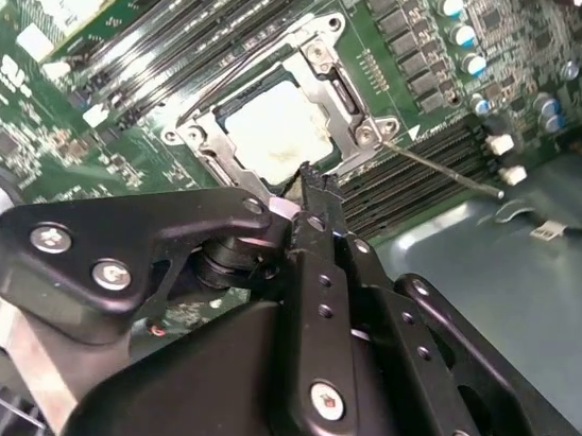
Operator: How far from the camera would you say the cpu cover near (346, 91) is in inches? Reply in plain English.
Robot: I'd estimate 7.7 in.
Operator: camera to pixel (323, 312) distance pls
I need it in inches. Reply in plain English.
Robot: Maybe 3.3 in.
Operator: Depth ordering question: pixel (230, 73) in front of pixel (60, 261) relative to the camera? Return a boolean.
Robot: false
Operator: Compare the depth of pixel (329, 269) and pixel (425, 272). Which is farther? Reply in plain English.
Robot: Pixel (425, 272).
